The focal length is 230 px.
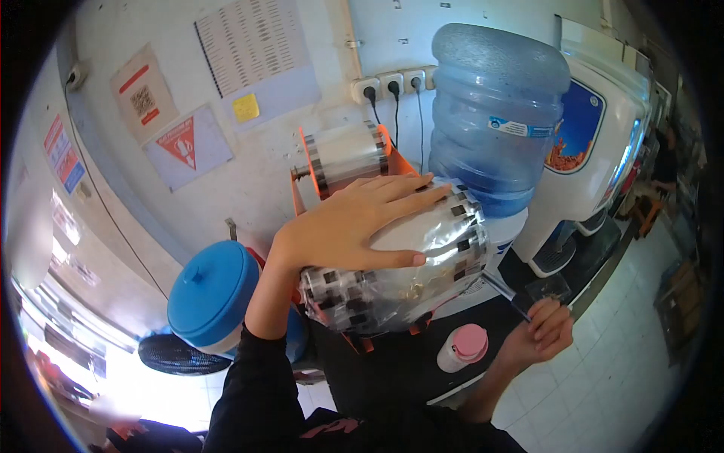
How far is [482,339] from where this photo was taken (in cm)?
39.0

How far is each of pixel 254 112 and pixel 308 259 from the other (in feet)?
2.06

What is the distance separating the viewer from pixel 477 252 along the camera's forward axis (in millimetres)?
221

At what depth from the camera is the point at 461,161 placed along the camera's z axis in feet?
1.22

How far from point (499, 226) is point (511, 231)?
0.05 metres

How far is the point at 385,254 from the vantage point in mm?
190

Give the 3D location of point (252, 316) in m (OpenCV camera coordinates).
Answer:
(-0.147, 0.125, 0.269)

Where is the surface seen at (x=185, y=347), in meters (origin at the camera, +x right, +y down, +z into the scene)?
(-0.896, 0.628, 0.790)

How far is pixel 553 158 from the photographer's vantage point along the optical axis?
41.4 cm

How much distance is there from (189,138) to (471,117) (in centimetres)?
78.7

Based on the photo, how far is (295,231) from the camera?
0.20m

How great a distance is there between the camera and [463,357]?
1.283ft

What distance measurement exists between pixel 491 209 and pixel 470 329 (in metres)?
0.25

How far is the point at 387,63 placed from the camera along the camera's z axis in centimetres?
63.5

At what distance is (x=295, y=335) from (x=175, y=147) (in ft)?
2.69

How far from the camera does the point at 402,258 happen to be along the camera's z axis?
193mm

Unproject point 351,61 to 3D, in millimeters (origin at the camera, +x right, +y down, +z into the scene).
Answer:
(-31, -497, 585)
